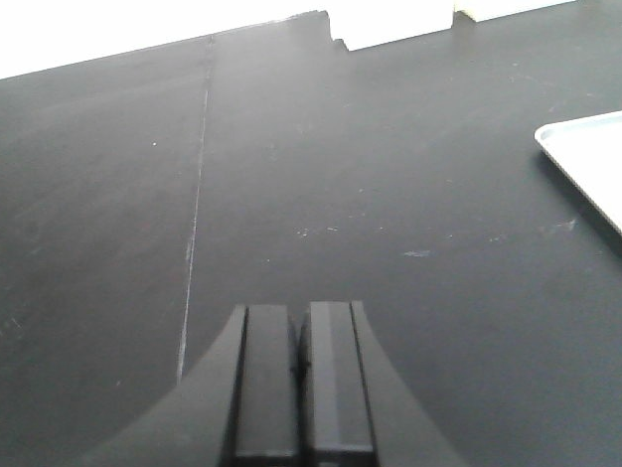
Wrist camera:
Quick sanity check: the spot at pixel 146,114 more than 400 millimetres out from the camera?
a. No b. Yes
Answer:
b.
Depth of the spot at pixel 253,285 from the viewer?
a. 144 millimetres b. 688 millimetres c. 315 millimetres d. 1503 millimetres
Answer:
c.
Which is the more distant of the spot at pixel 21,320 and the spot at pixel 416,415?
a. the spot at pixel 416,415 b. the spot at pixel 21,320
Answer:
b.
